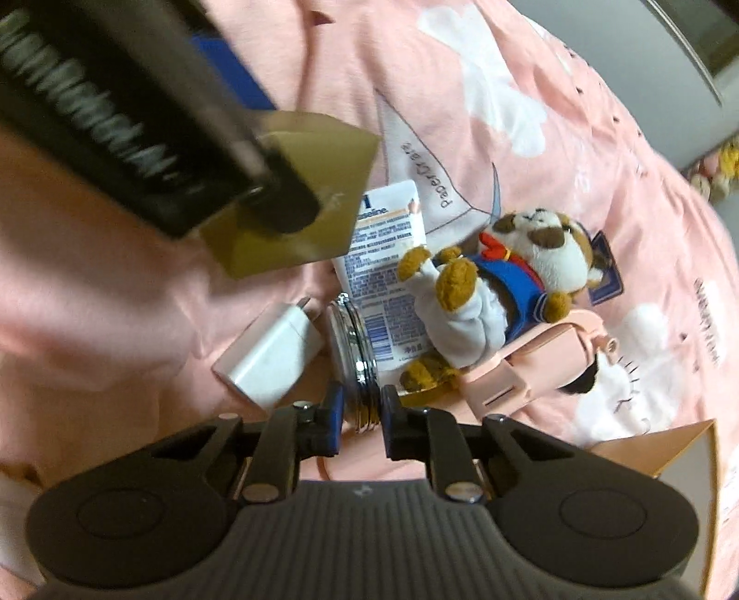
object width the white charger: 0.040 m
the gold box z distance from camera: 0.126 m
depth order the white tube vs the round compact - farther: The white tube
distance from camera to the white charger: 0.181 m
